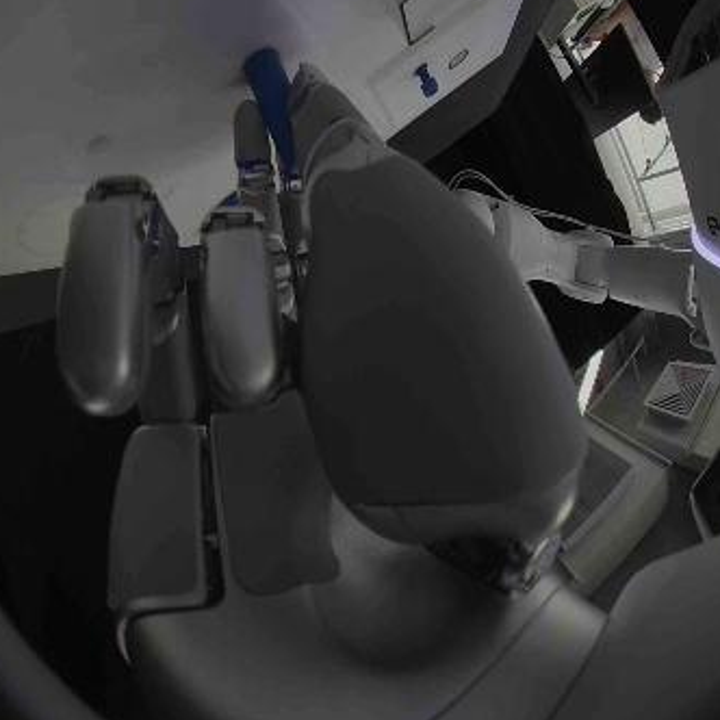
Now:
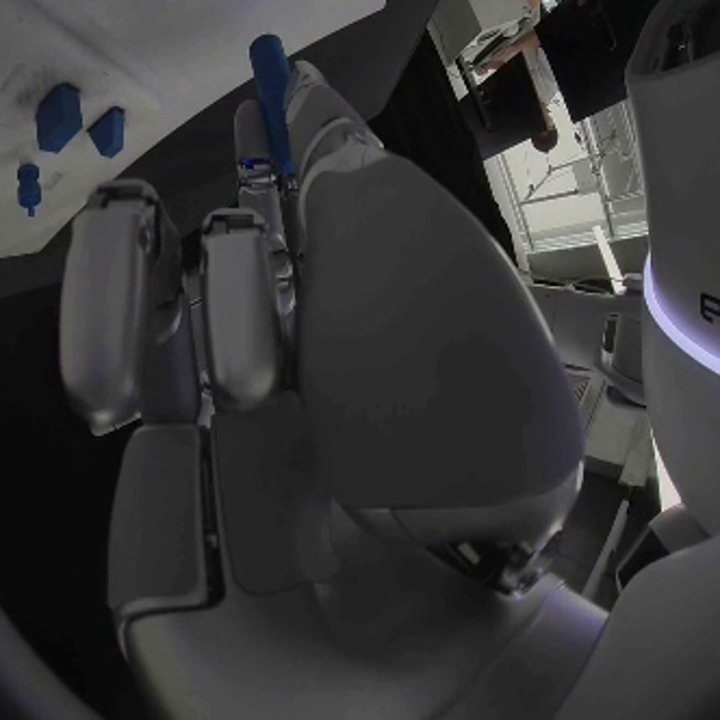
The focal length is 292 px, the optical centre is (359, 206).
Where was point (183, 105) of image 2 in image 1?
[390, 131]
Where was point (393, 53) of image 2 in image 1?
[508, 70]
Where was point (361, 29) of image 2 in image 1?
[488, 66]
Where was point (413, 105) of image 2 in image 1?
[522, 93]
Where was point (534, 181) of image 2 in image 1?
[651, 154]
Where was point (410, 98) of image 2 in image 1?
[519, 87]
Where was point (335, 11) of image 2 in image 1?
[476, 65]
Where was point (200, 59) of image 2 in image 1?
[408, 106]
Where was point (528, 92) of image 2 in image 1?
[631, 62]
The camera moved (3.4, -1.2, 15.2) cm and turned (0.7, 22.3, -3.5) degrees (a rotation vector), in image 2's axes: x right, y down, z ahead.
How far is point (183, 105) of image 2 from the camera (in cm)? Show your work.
Same point in image 1: (390, 131)
Lens distortion: too large to triangulate
Depth by eye ≈ 18.2 cm
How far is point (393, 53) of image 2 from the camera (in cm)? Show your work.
Same point in image 1: (508, 70)
Lens distortion: too large to triangulate
Depth by eye ≈ 34.5 cm
